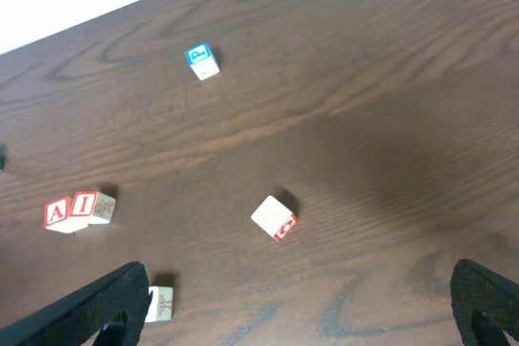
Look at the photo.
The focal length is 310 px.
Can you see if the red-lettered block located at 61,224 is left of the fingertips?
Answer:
yes
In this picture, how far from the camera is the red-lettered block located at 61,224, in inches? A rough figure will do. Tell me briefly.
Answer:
Somewhere near 14 inches.
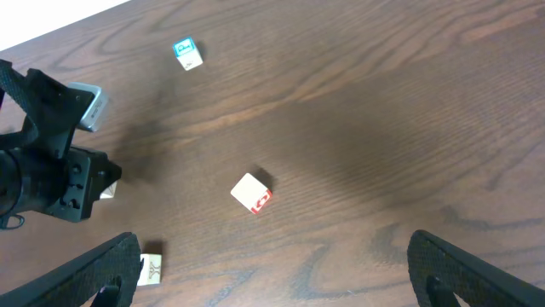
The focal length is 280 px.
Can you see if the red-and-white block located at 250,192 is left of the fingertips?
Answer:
yes
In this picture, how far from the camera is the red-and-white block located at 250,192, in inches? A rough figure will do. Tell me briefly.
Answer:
Somewhere near 12 inches.
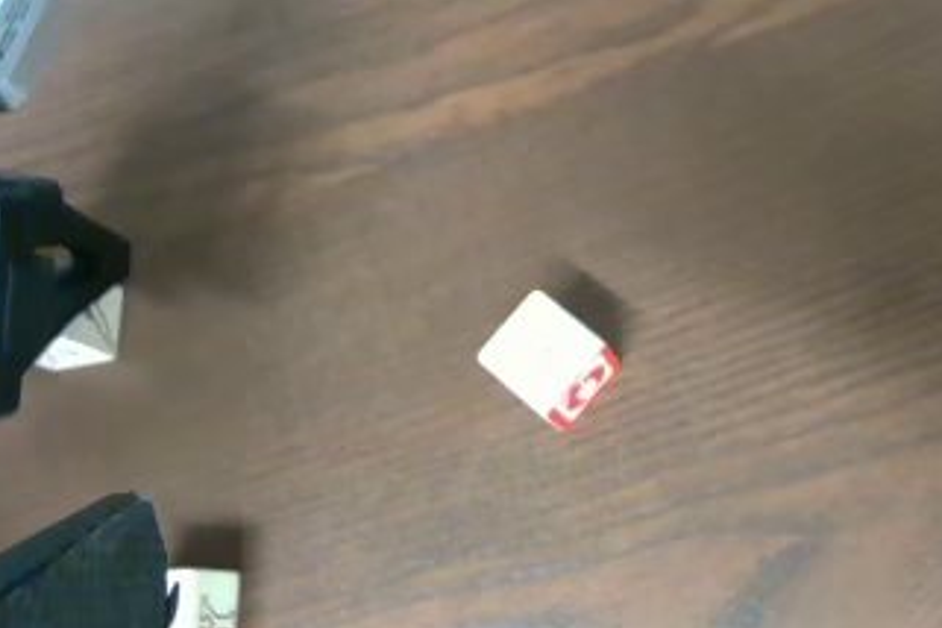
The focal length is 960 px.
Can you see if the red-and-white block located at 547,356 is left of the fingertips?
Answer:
yes
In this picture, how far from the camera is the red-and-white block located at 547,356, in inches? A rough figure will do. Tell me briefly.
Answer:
Somewhere near 12 inches.
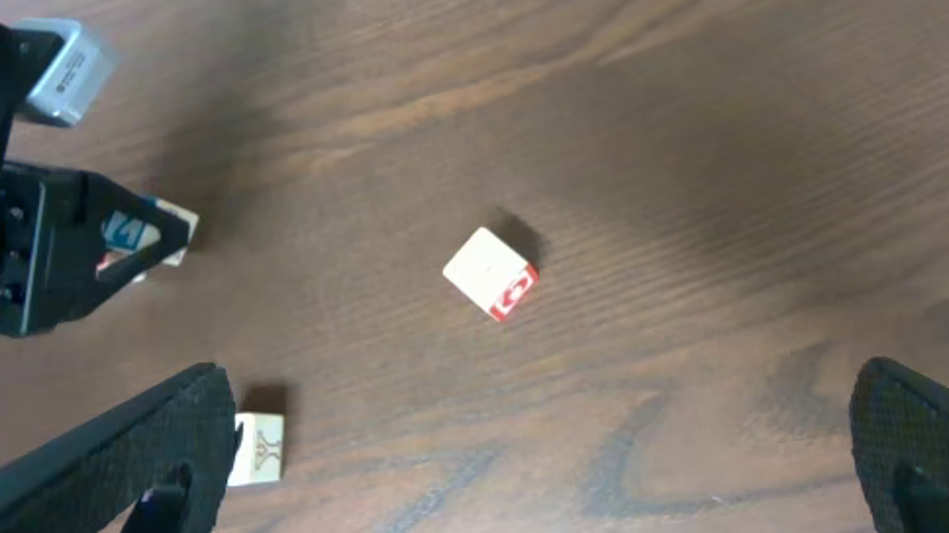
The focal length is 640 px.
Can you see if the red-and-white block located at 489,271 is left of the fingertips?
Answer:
yes
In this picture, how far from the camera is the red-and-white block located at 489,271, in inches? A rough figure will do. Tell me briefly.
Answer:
Somewhere near 12 inches.
